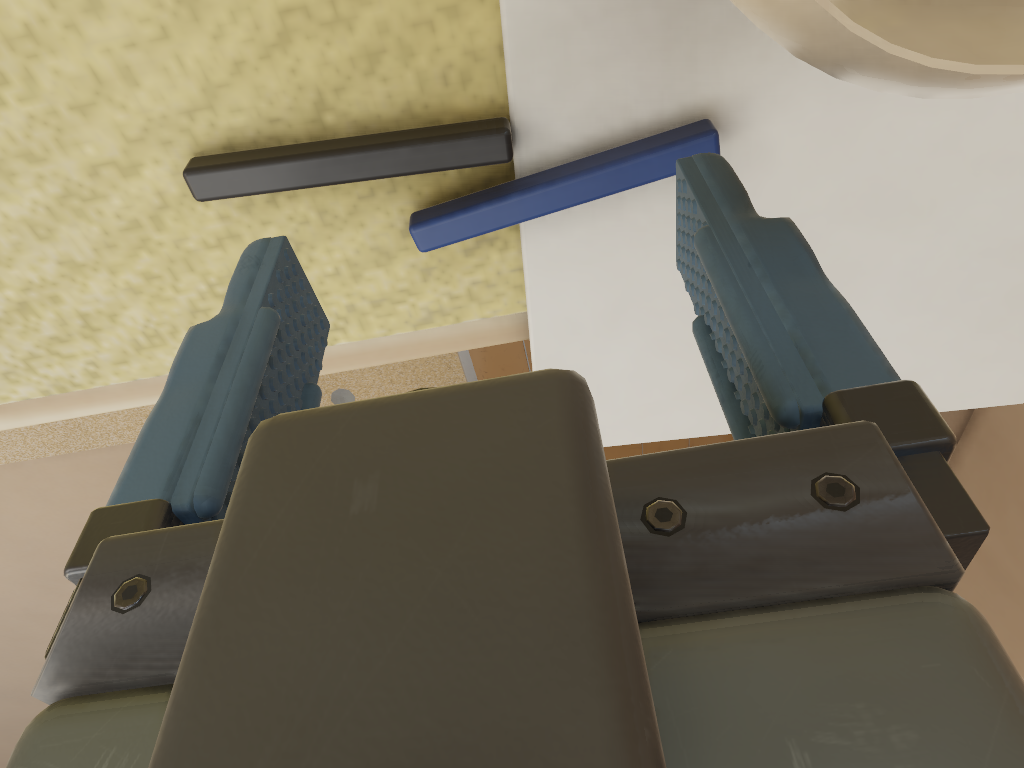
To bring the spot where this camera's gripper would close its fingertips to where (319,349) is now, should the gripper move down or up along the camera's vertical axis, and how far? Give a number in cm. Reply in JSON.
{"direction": "down", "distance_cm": 2.4}

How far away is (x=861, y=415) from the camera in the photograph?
0.273 ft

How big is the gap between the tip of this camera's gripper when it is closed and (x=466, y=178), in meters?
0.047

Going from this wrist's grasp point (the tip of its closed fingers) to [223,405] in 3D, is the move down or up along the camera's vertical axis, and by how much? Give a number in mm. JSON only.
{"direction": "down", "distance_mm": 36}

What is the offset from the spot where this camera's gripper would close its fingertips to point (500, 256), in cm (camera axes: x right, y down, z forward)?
(0.2, -0.9, 5.6)

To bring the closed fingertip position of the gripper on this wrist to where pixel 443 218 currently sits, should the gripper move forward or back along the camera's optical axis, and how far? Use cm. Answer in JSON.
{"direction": "forward", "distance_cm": 3.1}

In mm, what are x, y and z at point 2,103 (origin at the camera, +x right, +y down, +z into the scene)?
(-132, -73, 168)

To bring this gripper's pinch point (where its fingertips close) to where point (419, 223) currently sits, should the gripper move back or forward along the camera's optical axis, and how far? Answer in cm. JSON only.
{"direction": "forward", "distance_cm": 3.3}

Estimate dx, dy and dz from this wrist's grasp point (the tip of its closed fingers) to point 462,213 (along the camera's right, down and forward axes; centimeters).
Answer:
(-0.8, -1.6, 3.0)

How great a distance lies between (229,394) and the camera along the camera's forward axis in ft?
0.370

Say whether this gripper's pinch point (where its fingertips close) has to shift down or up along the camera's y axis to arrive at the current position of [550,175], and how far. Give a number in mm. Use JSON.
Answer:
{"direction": "up", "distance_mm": 26}

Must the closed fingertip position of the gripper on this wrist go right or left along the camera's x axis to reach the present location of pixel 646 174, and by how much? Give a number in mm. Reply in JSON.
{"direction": "right", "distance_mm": 43}

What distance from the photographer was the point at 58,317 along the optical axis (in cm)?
21.7

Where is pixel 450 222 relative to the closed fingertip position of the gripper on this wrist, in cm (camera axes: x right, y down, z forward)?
(-1.2, -1.4, 3.2)

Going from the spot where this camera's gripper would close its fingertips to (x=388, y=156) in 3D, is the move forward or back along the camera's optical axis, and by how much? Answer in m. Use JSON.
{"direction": "forward", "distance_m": 0.020}

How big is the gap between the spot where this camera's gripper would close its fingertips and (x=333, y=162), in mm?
54

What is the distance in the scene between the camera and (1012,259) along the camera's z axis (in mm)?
221

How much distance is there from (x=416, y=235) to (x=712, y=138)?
0.086 metres
